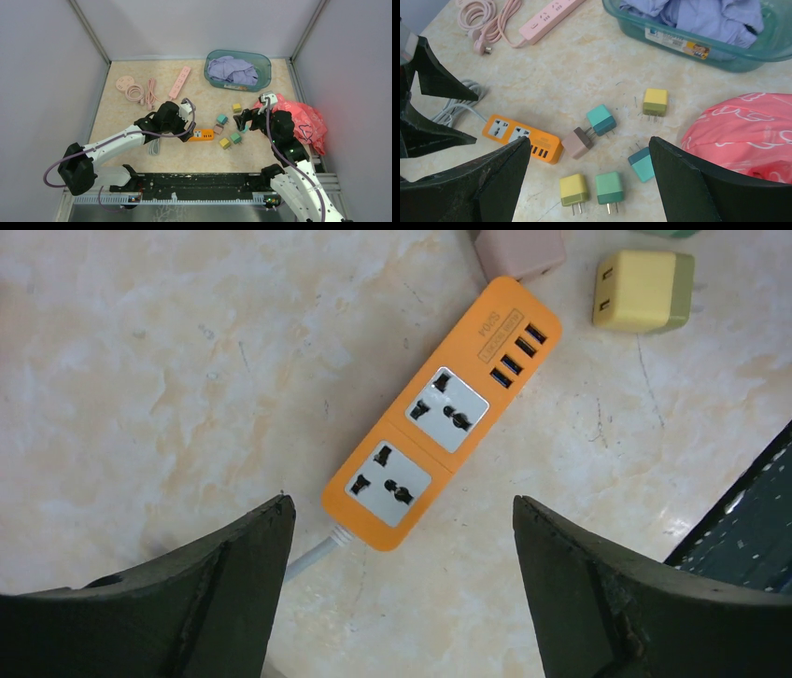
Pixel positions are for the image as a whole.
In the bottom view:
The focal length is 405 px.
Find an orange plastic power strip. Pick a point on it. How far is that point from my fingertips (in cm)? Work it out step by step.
Where the fingertips would meet: at (402, 506), depth ≈ 14.9 cm
Orange plastic power strip: at (439, 417), depth ≈ 21.0 cm
Ahead = object depth − fingertip depth = 21.0 − 14.9 = 6.1 cm
Right of the fingertips ≈ 1.9 cm
Down from the fingertips ≈ -3.8 cm
Distance = √(ahead² + right² + down²) = √(6.1² + 1.9² + (-3.8)²) = 7.4 cm
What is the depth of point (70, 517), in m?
0.23
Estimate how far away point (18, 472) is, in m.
0.23
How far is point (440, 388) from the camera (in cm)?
21.1
